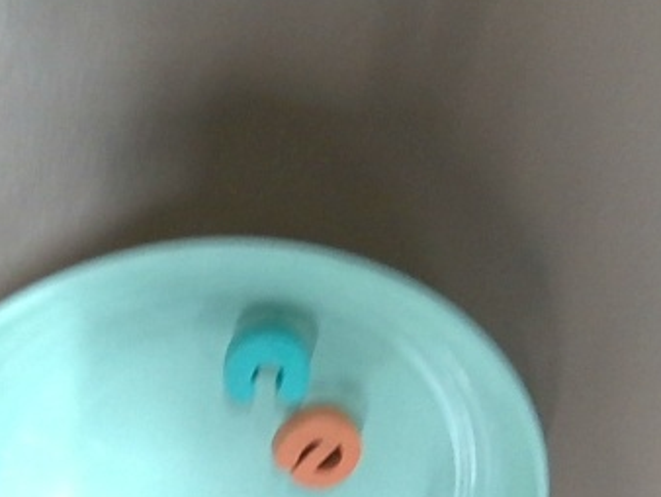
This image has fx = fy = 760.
Operator: Depth to the spot at (407,51), please. I need it in inches. Round it.
Robot: It's roughly 8 inches from the lens.
Operator: Give me the range from the camera to the spot at (505,69). I need it in inches. Round it.
Robot: I'd say 8 inches.
Operator: Work out how far the spot at (630,374) is from the camera's viewpoint. I need it in inches. Round it.
Robot: The camera is 10 inches from the spot at (630,374).
Operator: How far away from the viewer does the spot at (335,251) sit (inches)? Round it.
Robot: 9 inches.
Operator: Where along the depth axis is the spot at (407,214), counting from the camera (inches)? Round it.
Robot: I'd estimate 9 inches.
